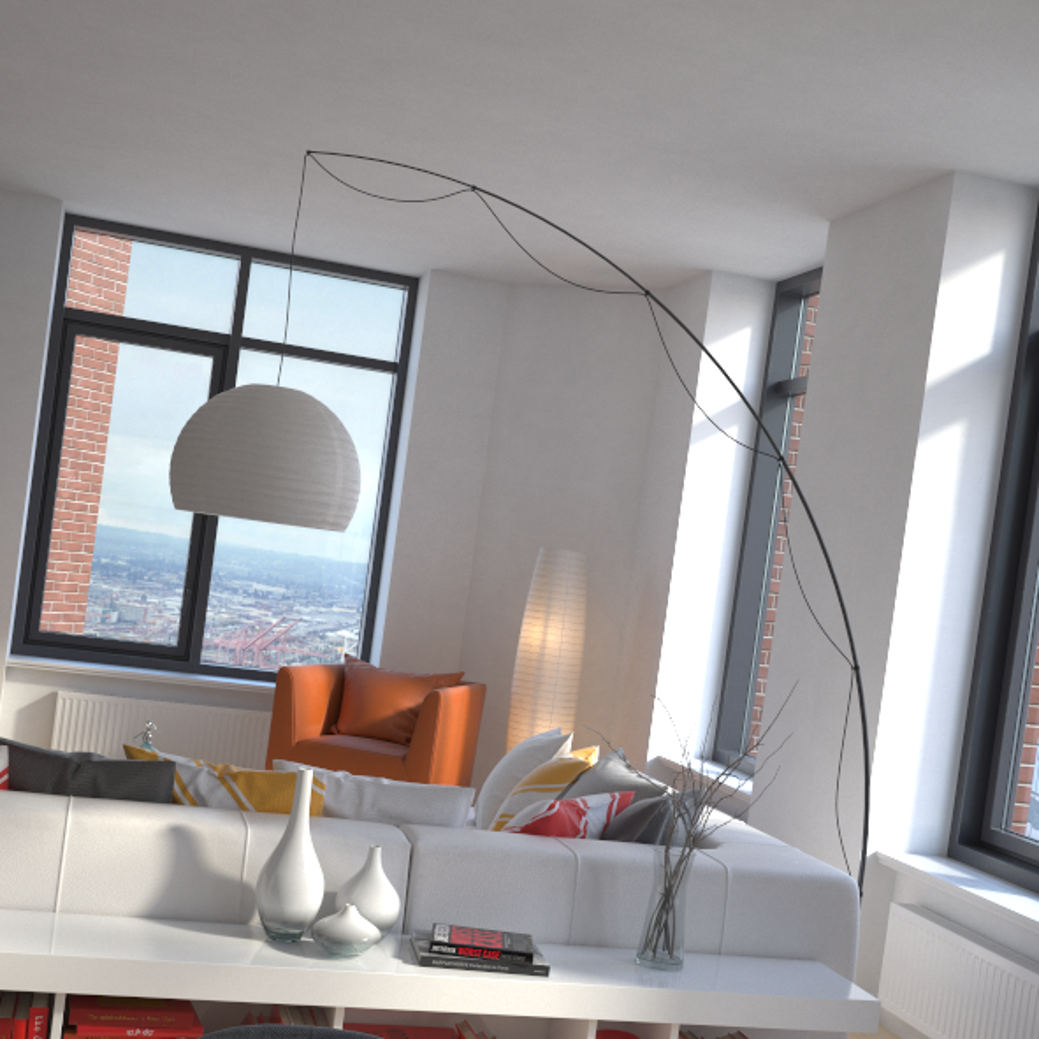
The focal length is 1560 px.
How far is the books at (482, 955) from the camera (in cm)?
367.1
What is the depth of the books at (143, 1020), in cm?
345.4
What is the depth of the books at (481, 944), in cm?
364.6
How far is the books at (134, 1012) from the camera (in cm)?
345.6
